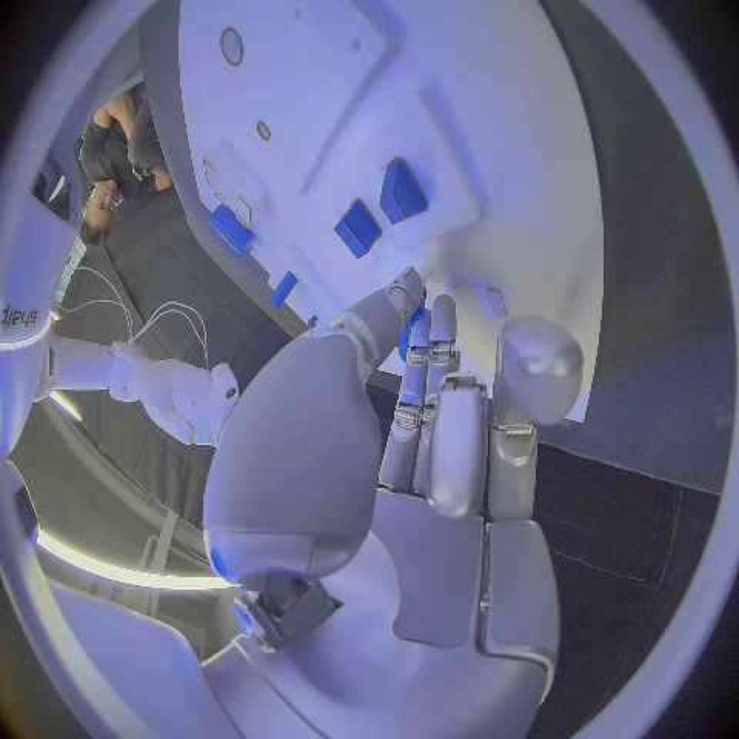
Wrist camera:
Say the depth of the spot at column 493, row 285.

10.6 cm

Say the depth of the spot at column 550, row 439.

20.4 cm

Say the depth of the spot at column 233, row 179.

13.1 cm

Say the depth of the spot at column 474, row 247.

9.5 cm

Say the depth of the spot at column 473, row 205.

7.4 cm

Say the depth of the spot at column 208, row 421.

30.1 cm

